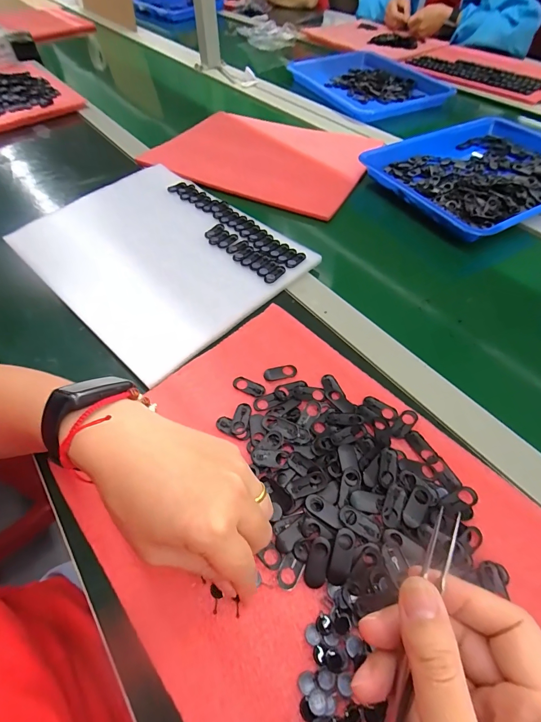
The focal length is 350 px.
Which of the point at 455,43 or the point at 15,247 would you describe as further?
the point at 455,43

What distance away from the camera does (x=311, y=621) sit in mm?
227

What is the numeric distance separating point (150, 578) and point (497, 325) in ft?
2.770

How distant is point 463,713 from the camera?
12.4 cm

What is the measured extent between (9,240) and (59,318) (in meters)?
0.180

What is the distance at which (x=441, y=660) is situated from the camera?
0.439ft

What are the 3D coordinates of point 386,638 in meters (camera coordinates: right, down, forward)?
(0.053, 0.127, 0.161)

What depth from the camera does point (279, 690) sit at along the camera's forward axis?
0.209 meters

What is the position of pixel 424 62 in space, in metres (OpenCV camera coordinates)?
(0.394, -0.763, 0.899)

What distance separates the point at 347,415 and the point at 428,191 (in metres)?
0.413

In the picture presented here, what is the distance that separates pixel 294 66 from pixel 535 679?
1146 millimetres

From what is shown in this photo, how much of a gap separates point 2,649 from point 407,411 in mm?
319

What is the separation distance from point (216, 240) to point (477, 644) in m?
0.446

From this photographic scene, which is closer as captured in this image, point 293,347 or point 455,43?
point 293,347

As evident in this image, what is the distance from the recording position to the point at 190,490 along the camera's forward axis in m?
0.182

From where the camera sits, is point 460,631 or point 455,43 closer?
point 460,631

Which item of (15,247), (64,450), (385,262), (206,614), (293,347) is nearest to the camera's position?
(64,450)

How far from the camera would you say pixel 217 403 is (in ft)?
1.047

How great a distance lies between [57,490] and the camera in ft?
0.928

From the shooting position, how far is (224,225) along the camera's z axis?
1.560 ft

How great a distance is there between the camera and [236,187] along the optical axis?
56.0 centimetres

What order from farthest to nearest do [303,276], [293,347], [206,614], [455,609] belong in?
[303,276] → [293,347] → [206,614] → [455,609]

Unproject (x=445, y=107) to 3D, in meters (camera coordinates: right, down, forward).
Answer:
(0.381, -0.552, 0.764)
